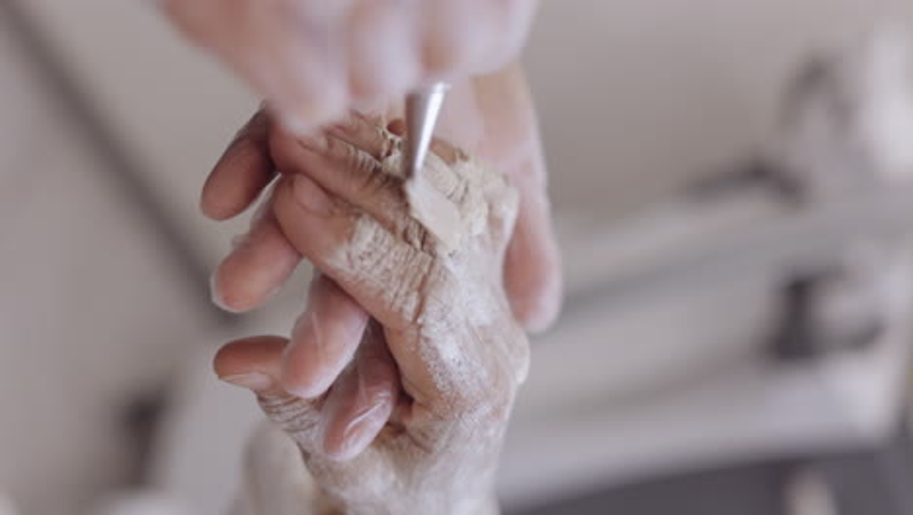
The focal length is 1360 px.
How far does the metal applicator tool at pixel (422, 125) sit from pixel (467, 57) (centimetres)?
5.1 centimetres
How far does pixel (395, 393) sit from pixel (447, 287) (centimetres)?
4.7 centimetres
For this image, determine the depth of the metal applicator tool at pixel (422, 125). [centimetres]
43.9 centimetres
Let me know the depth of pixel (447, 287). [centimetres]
48.4 centimetres
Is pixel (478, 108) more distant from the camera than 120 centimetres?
No
